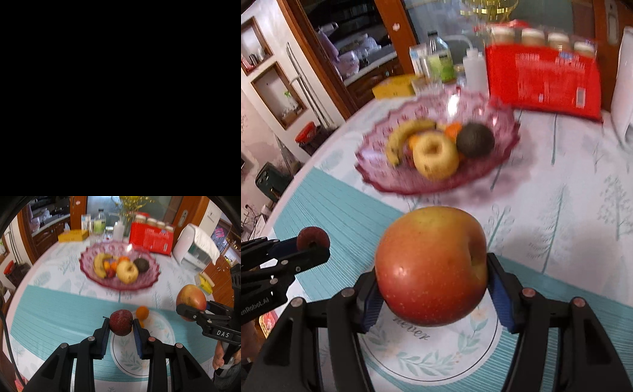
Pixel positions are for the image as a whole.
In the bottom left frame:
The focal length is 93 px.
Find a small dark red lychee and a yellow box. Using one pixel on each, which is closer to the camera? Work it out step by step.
Small dark red lychee: pixel (120, 322), depth ≈ 10.2 cm
Yellow box: pixel (72, 235), depth ≈ 40.2 cm
Depths: 10.2 < 40.2
Closer to the camera: small dark red lychee
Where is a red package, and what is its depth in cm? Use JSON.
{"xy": [150, 238], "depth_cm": 39.3}
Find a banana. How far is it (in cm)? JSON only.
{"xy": [98, 266], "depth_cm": 27.4}
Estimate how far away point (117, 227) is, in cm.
41.5
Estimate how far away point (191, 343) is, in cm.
23.9
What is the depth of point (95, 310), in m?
0.254
